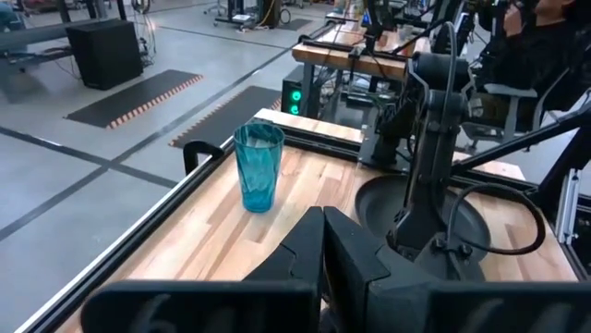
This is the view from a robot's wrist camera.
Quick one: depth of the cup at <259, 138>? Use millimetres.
Roughly 584 millimetres
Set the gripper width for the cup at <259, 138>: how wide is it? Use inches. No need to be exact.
Roughly 3 inches
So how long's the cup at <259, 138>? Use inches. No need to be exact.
Roughly 7 inches
